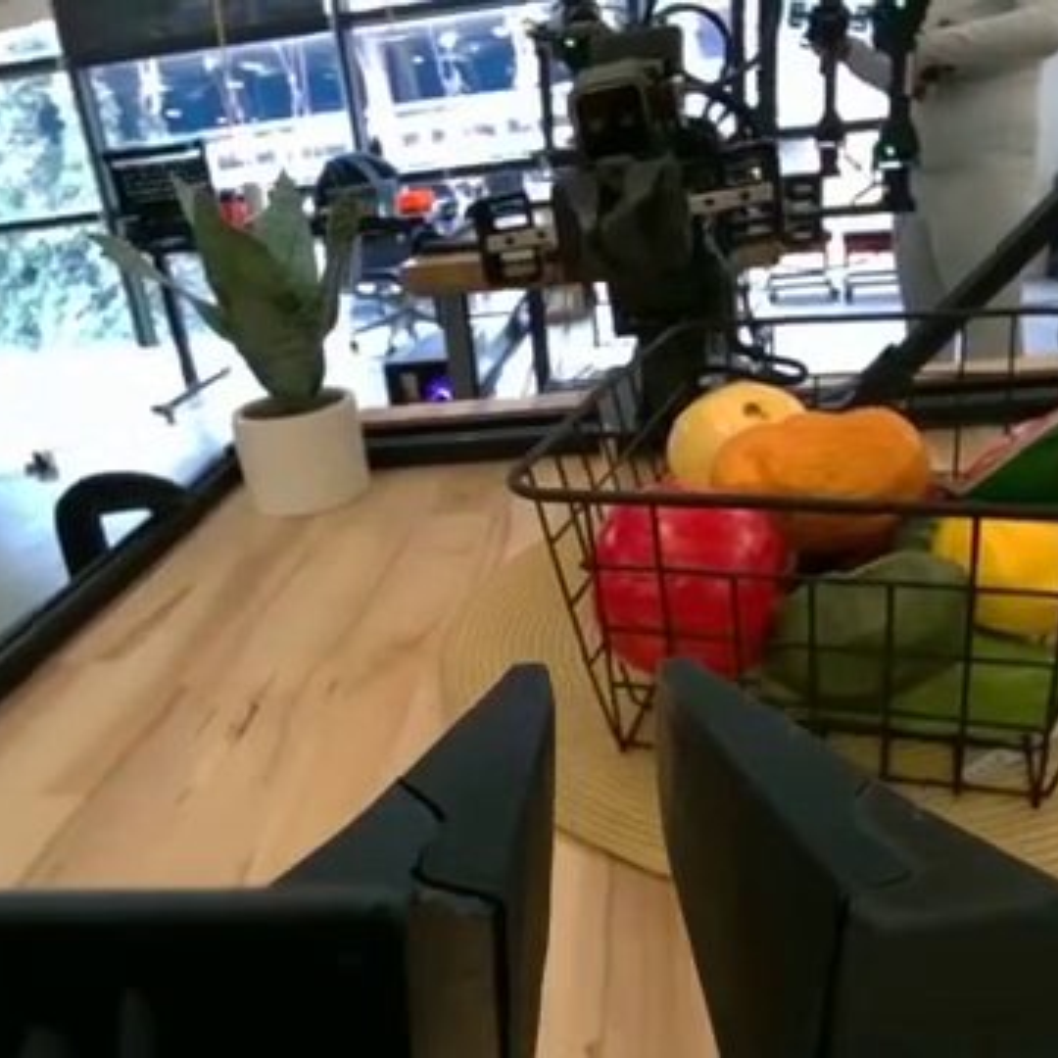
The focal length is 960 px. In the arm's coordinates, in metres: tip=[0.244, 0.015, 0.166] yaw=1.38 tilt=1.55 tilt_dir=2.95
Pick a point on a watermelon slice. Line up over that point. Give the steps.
Watermelon slice: pixel (1027, 471)
Where the gripper would land: below the picture
Offset right in the picture ≈ 0.199 m
Offset up in the picture ≈ 0.287 m
Picture right, in the arm's axes = (cos(yaw), sin(yaw)) = (cos(1.38), sin(1.38)) = (0.190, 0.982)
Picture up, in the arm's axes = (-sin(yaw), cos(yaw)) = (-0.982, 0.190)
Move = offset right × picture right + offset up × picture up = 0.199 × (0.190, 0.982) + 0.287 × (-0.982, 0.190) = (-0.244, 0.250) m
Target = tip + move = (0.244, 0.015) + (-0.244, 0.250) = (0.000, 0.265) m
Distance to move = √((-0.244)² + 0.250²) = 0.349 m
Already lined up (within 0.02 m)? 0.349 ≥ 0.02, so no
